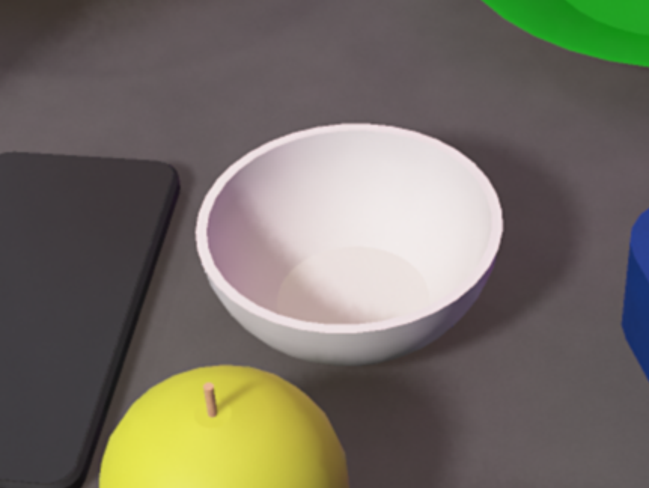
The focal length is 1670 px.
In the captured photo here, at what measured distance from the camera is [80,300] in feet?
1.688

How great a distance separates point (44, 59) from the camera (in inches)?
24.38

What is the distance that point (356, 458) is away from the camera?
474 millimetres

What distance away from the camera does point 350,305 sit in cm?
51.3

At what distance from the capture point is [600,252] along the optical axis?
52.9 cm

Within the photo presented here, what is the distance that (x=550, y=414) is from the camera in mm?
482
